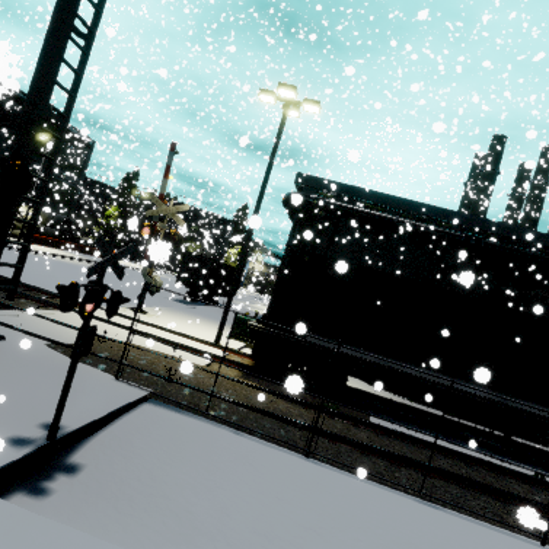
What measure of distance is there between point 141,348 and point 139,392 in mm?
3603

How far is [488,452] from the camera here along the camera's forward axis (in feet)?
43.9

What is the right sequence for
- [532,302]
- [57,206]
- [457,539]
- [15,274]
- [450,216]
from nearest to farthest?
[457,539] < [15,274] < [532,302] < [450,216] < [57,206]

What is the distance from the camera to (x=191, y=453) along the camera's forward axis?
293 inches

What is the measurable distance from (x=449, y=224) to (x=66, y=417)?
29.0m

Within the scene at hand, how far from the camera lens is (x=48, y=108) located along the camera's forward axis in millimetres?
8621

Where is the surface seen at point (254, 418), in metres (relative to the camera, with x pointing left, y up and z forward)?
(0.45, -2.95, 9.55)

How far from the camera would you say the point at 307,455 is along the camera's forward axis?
8.69m

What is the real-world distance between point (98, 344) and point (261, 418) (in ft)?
16.2

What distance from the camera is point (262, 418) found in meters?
9.67

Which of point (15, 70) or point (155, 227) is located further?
point (155, 227)

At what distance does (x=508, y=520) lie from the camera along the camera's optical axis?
863cm

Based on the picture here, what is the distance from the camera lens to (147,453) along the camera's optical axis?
7.01m

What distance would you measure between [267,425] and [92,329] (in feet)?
15.3

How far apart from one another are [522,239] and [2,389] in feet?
99.2

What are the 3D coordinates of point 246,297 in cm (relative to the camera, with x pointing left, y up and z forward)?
(461, -374, 7366)

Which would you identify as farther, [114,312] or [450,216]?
[450,216]

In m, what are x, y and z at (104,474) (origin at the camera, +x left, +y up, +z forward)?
(2.35, -2.73, 6.29)

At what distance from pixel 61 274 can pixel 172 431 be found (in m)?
22.8

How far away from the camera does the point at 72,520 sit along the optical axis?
5.22 metres

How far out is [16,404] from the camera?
6.68 m

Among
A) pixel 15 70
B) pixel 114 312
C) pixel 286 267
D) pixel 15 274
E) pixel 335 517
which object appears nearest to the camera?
pixel 15 70
